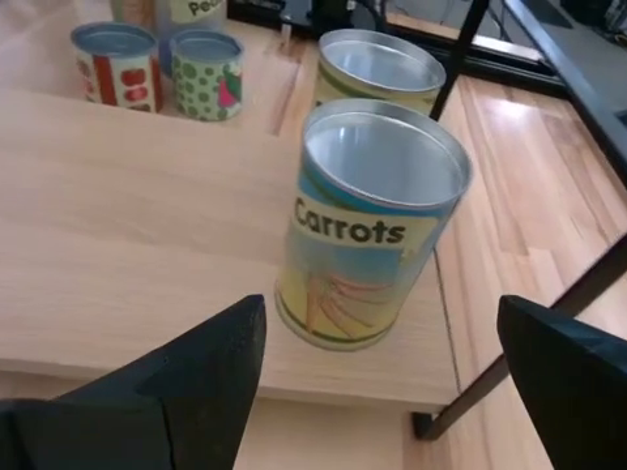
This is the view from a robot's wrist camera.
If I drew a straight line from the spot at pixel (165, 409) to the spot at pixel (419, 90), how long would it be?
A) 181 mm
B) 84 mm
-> A
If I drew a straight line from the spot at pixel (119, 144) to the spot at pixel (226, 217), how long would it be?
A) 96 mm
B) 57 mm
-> A
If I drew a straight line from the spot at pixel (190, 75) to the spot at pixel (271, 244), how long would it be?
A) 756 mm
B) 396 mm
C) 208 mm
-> C
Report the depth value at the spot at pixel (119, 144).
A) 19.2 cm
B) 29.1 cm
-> B
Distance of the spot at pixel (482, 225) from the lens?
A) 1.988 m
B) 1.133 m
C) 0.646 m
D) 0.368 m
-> D
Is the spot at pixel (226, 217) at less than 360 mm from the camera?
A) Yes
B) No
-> A
